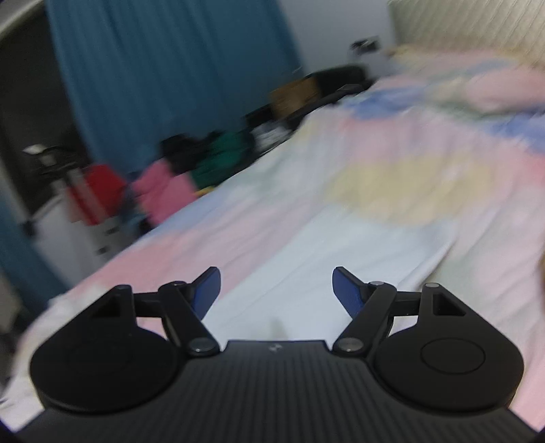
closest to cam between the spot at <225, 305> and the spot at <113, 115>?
The spot at <225, 305>, it seems.

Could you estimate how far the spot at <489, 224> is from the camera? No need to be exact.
The camera is 27 cm from the spot at <489, 224>.

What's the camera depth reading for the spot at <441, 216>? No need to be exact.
The spot at <441, 216> sits about 32 cm away.

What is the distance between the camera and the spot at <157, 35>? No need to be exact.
114 cm.

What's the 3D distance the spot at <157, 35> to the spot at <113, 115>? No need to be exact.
Just about 57 cm.

